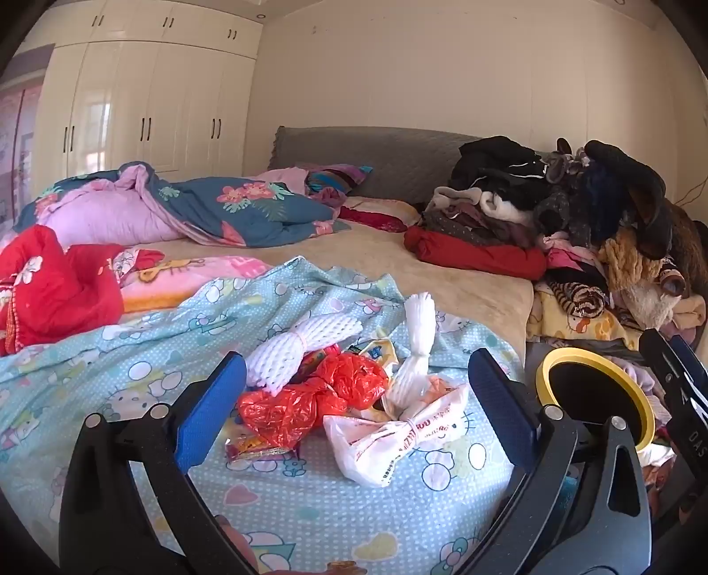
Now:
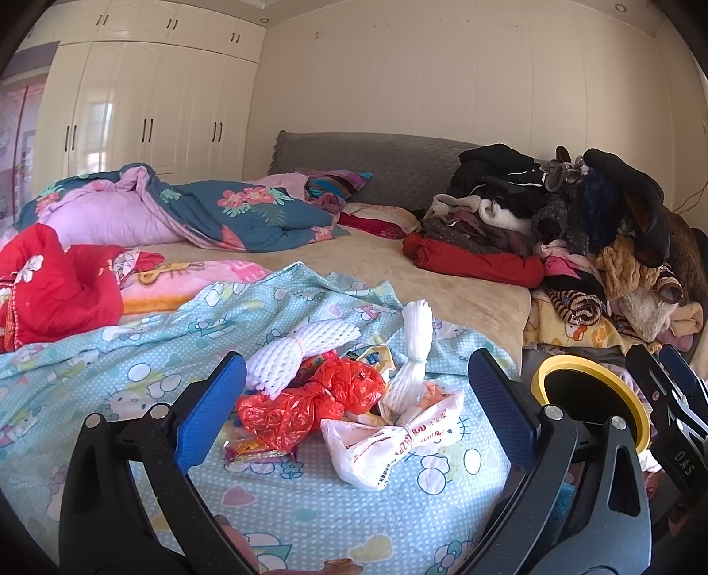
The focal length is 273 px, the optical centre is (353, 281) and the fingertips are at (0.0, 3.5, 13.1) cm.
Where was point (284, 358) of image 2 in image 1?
[285, 354]
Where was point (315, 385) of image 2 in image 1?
[317, 381]
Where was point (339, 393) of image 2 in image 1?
[341, 388]
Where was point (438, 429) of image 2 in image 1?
[442, 424]
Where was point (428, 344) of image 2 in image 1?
[431, 338]
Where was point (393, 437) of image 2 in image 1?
[397, 433]
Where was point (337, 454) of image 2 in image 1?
[340, 450]
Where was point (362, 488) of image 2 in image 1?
[366, 485]
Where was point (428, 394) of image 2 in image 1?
[432, 388]
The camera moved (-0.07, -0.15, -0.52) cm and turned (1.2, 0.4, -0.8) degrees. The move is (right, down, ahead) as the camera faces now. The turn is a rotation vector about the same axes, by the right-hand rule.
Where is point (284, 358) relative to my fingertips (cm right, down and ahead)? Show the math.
Same point in image 1: (285, 354)
Lens distortion: small
With the camera's turn undone = (285, 354) rotated by (-1.2, -0.4, 0.8) degrees = (282, 359)
Parallax in x = 282 − 284 = -2 px, too small to triangulate
Depth by eye ≈ 26.2 cm
Right of the camera ≈ -6.9 cm
Down from the camera ≈ 7.8 cm
From the fingertips = (right, down, depth) − fingertips = (-6.9, 7.8, 26.2) − (0.0, 3.5, 13.1) = (-6.9, 4.3, 13.1) cm
Would closing now pinch that exact spot? no
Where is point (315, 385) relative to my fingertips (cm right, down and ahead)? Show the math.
Same point in image 1: (317, 381)
Lens distortion: small
With the camera's turn undone = (317, 381) rotated by (-1.2, -0.4, 0.8) degrees = (313, 387)
Parallax in x = 313 − 315 = -2 px, too small to triangulate
Depth by eye ≈ 26.2 cm
Right of the camera ≈ -3.9 cm
Down from the camera ≈ 10.6 cm
From the fingertips = (right, down, depth) − fingertips = (-3.9, 10.6, 26.2) − (0.0, 3.5, 13.1) = (-3.9, 7.1, 13.1) cm
Would closing now pinch that exact spot? no
